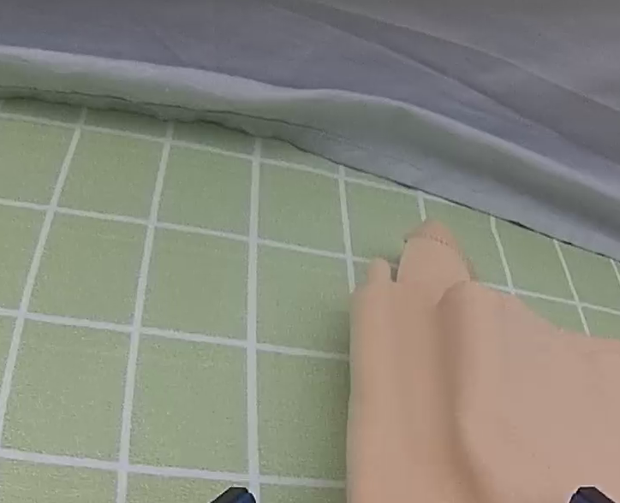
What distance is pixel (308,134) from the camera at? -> About 26.9 cm.
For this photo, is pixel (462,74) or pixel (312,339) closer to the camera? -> Pixel (312,339).
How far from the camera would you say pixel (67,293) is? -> About 19.4 cm.
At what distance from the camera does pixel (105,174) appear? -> About 23.2 cm.
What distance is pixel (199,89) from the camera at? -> About 24.4 cm.
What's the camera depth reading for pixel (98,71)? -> About 23.4 cm.
